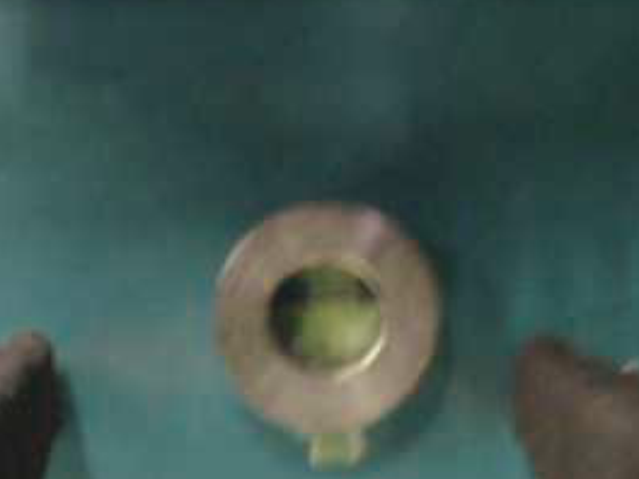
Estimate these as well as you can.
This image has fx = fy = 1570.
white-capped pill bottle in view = No.
small metal washer position in the image = (327, 320)
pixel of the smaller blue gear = Not in the image.
